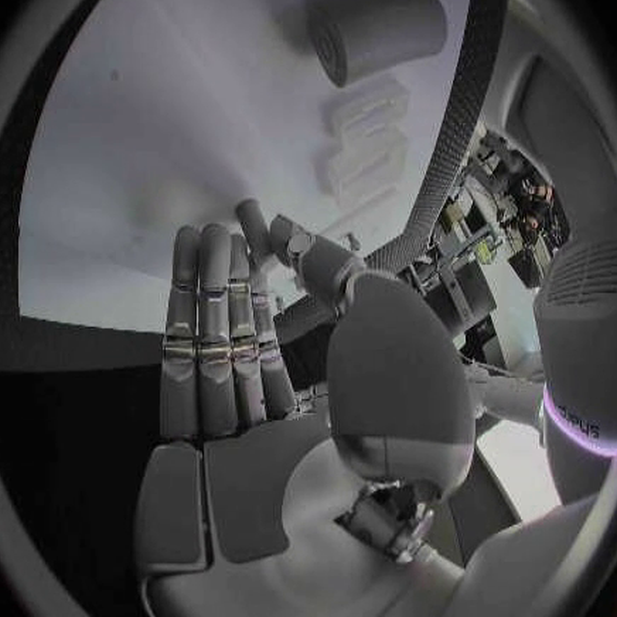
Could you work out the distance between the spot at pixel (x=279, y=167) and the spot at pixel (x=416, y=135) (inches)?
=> 5.2in
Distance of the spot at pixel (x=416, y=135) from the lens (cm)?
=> 13.3cm from the camera.
